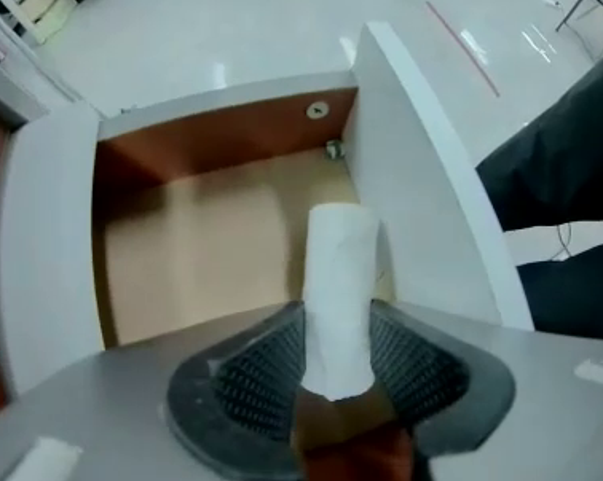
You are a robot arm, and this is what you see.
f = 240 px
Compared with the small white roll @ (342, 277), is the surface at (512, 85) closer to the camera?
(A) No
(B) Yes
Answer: A
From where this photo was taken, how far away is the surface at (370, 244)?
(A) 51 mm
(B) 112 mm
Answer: B
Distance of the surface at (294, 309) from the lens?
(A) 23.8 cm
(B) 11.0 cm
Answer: B
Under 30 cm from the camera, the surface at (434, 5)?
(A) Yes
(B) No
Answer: B
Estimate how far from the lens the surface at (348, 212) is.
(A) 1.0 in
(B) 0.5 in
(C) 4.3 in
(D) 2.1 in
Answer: C
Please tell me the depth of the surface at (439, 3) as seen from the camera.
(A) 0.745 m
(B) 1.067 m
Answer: A
